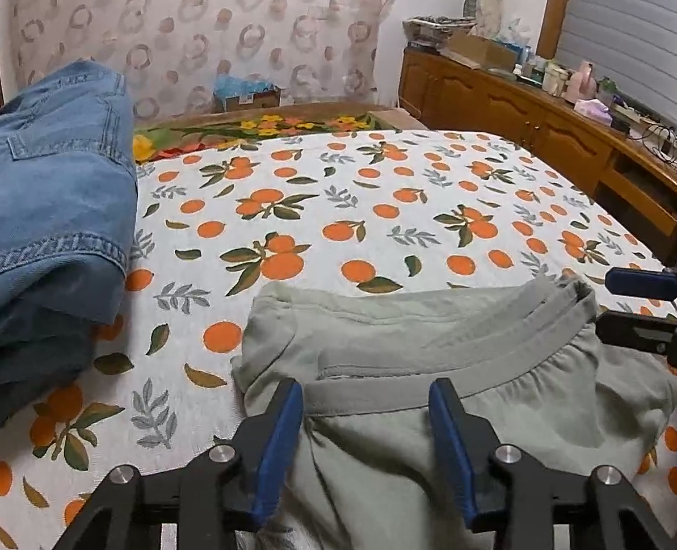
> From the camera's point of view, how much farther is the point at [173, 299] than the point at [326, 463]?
Depth difference is 7.8 cm.
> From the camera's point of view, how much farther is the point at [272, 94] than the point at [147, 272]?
Depth difference is 143.2 cm.
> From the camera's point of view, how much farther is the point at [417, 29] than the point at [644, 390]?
Depth difference is 161.7 cm.
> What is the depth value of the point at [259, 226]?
Roughly 24.4 cm.
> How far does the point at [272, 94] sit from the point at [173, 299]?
Looks like 175.6 cm.
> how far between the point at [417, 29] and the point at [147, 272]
~224.1 cm
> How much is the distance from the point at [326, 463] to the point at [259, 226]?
About 17.5 cm.
